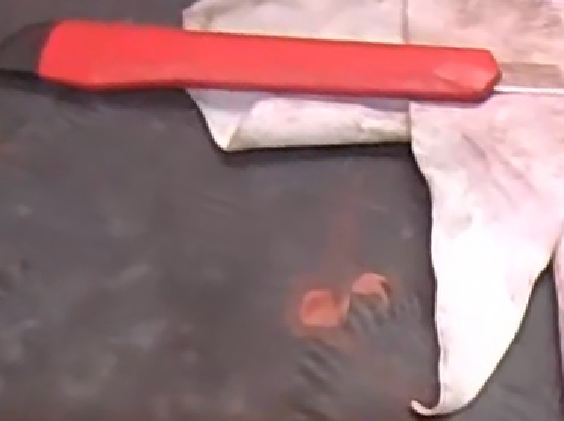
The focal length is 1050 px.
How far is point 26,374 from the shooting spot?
0.812 ft

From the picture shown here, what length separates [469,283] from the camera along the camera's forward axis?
23.2 centimetres

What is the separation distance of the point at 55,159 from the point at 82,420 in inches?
2.62

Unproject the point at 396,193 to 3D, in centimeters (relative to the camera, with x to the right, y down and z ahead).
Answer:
(2.7, -0.4, 25.1)

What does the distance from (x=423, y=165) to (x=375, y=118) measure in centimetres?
1.8

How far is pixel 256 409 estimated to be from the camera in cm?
23.5

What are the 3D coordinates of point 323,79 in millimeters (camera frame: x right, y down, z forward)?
(10, -32, 259)

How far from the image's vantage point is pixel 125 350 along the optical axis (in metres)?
0.246

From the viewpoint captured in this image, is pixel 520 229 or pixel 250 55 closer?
pixel 520 229

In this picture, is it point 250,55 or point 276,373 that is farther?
point 250,55

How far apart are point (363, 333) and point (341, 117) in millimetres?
53

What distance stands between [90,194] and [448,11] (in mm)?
100

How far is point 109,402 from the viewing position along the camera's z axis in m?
0.241

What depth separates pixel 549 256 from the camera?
0.230 meters

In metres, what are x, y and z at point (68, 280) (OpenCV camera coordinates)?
(-0.048, 0.016, 0.256)

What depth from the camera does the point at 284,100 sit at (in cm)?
25.9

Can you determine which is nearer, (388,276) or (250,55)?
(388,276)

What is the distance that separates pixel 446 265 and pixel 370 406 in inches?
1.34

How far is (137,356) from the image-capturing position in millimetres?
245

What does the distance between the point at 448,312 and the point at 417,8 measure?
8.6 centimetres

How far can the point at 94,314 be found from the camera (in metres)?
0.251
